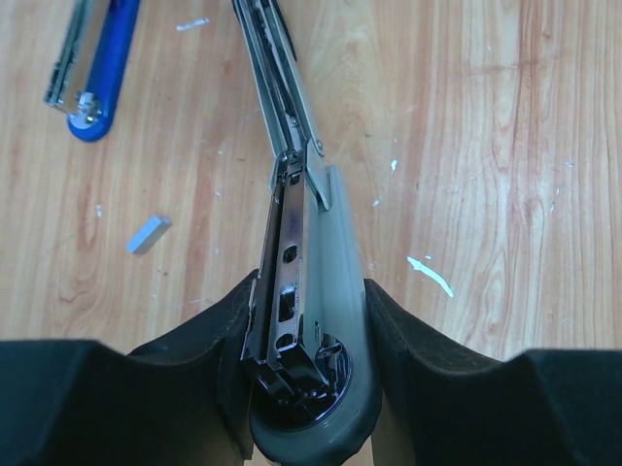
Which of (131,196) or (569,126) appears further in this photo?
(131,196)

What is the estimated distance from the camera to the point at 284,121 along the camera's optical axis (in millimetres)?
196

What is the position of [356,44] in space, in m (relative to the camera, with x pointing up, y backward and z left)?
(0.128, -0.251, -0.026)

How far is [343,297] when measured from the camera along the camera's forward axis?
11.6 centimetres

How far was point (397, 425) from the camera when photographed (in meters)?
0.07

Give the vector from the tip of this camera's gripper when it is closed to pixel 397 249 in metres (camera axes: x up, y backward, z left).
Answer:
(0.010, -0.082, -0.050)

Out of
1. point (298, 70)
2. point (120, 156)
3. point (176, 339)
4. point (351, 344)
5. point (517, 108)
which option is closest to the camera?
point (176, 339)

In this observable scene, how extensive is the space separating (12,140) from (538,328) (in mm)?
411

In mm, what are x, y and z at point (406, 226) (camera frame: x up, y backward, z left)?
(6, -232, -55)

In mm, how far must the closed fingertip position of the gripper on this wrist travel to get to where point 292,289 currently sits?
41

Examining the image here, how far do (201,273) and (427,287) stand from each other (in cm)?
14.8

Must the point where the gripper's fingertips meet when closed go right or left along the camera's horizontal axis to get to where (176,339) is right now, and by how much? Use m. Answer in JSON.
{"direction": "left", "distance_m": 0.030}

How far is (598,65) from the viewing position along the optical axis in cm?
21.6

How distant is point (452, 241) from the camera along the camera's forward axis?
0.23 m

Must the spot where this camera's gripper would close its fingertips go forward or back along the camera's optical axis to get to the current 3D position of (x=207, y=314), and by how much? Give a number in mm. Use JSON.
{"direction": "back", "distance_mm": 49}

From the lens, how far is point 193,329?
8.9 centimetres

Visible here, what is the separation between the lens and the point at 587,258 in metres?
0.21

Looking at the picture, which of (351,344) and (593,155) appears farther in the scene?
(593,155)

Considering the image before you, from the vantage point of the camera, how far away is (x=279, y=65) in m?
0.21

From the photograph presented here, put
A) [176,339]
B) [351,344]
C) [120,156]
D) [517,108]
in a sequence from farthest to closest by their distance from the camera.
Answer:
[120,156], [517,108], [351,344], [176,339]

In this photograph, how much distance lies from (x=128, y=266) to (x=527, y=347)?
0.27 metres

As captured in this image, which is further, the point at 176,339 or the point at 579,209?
the point at 579,209

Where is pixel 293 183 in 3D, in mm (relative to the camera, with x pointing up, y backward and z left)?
(23, -167, 10)

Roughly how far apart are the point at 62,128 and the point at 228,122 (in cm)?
14.5

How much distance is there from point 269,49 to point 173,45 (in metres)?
0.12

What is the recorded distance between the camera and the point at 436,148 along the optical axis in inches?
9.16

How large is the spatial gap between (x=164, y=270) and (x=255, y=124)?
120 mm
